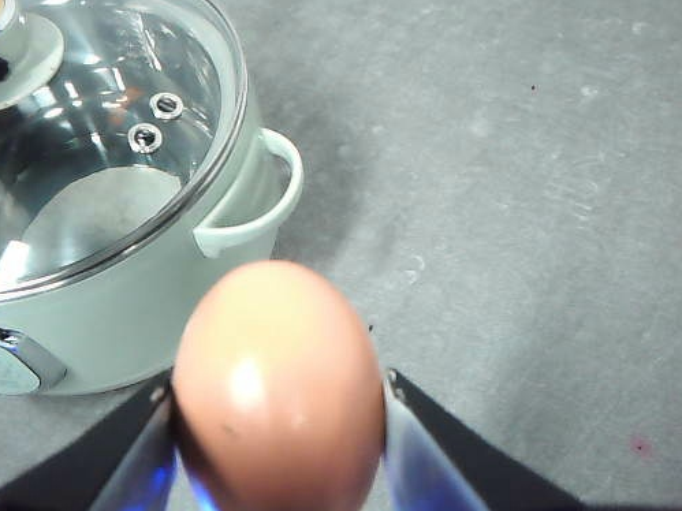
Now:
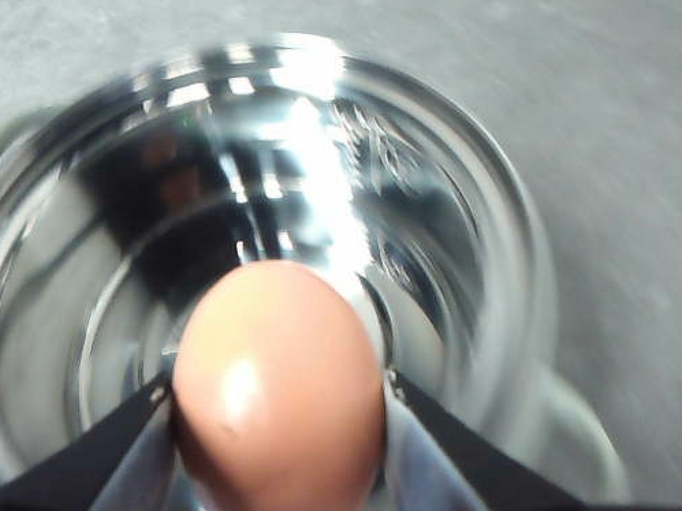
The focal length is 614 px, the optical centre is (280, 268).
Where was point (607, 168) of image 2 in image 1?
[334, 56]
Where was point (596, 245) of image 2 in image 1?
[332, 105]
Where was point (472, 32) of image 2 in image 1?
out of view
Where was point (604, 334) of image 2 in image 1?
[344, 157]
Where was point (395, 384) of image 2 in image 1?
on the gripper
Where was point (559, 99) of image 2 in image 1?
[296, 17]
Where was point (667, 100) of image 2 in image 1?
[369, 5]
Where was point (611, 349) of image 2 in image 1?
[349, 165]
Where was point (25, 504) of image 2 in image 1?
on the gripper
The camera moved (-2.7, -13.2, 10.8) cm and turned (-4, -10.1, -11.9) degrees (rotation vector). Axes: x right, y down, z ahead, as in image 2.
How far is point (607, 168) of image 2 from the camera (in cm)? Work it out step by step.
Match in image 1: (334, 56)
Lens distortion: small
Without the rotation = (334, 56) rotated by (4, 10.1, 11.9) degrees = (499, 26)
Parallax in y = 26 - 168 = -142 px
Pixels from centre = 26 - 268 = -242 px
Depth = (focal length × move down - pixels from centre × move ahead) / parallax = (614 × (-13.2) - (-242) × 10.8) / (-142) = (-8104.8 - (-2613.6)) / (-142) = -5491.2 / (-142) = 38.7 cm
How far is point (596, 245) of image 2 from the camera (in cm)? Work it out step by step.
Match in image 1: (332, 105)
Lens distortion: small
Without the rotation = (332, 105) rotated by (4, 10.1, 11.9) degrees = (485, 78)
Parallax in y = 78 - 245 = -167 px
Pixels from centre = 78 - 268 = -190 px
Depth = (focal length × move down - pixels from centre × move ahead) / parallax = (614 × (-13.2) - (-190) × 10.8) / (-167) = (-8104.8 - (-2052)) / (-167) = -6052.8 / (-167) = 36.2 cm
